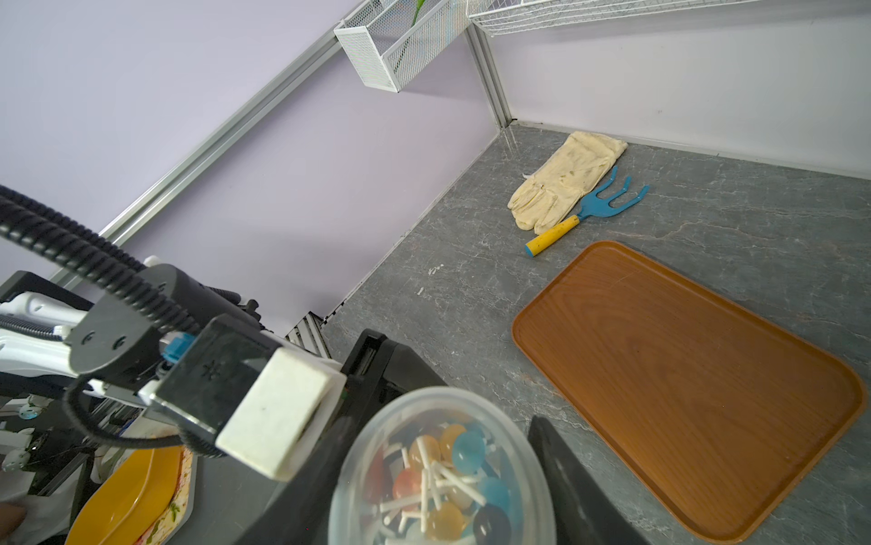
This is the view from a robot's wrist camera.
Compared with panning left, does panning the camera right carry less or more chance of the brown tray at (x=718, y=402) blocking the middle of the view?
More.
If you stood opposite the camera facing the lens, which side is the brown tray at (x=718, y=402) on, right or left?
Left.
